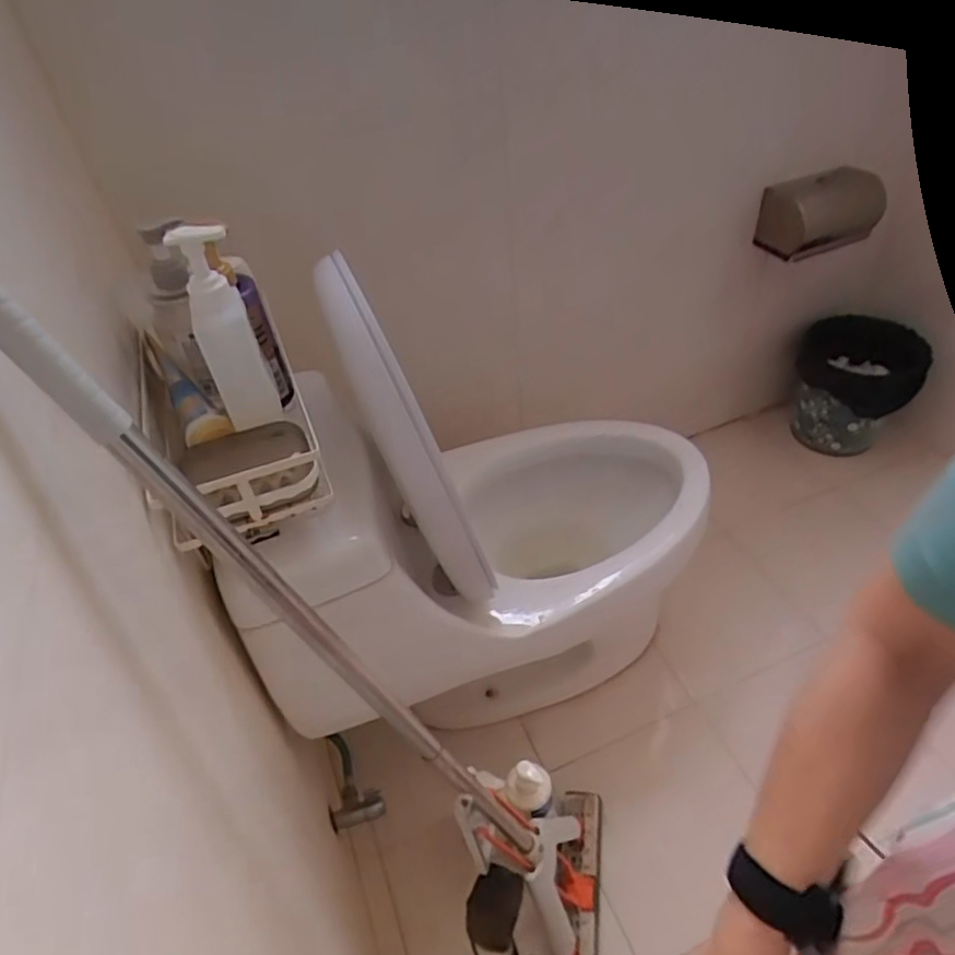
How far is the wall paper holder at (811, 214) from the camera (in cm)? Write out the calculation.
Edges: (754, 231), (886, 195)
Real size ≈ 28.1 cm
Apparent size = √((886 - 754)² + (231 - 195)²) = 137 px
Focal length ≈ 630 px
Distance from the camera = focal length · real size / apparent size = 630 · 28.1 / 137 = 129.2 cm
